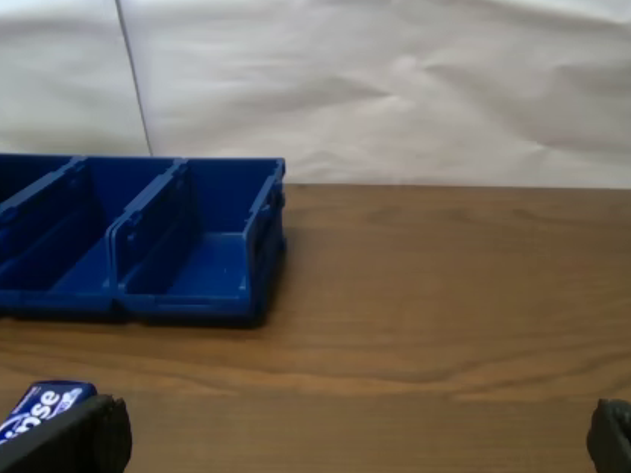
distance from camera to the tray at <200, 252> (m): 0.485
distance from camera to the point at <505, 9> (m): 0.499
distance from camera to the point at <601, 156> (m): 0.567
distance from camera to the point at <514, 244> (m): 0.481
